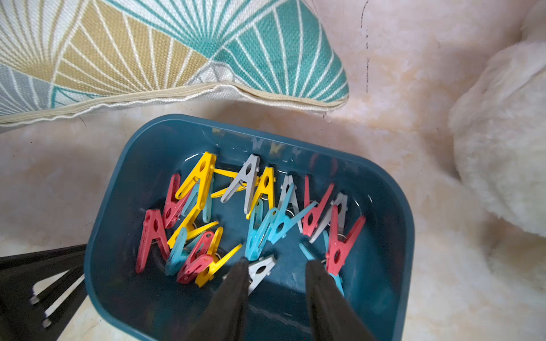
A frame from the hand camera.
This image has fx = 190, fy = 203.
[request] Looking at this frame, how far are the fingertips from the teal clothespin located at 277,233? Report lengths in centimeters. A rough figure will do. Answer in a sentence.
[reply] From the fingertips, the distance to the teal clothespin located at 277,233 comes to 9 cm.
[request] pointing at the white plush toy located at 497,116: required horizontal and vertical move
Report lengths in centimeters. A rough figure will do. Answer in a sentence.
[reply] The alignment correction needed for the white plush toy located at 497,116 in the end effector's frame is 14 cm right and 6 cm up.
[request] Is the arm lined up on the dark teal storage box located at 152,307, give or take 5 cm?
[reply] No
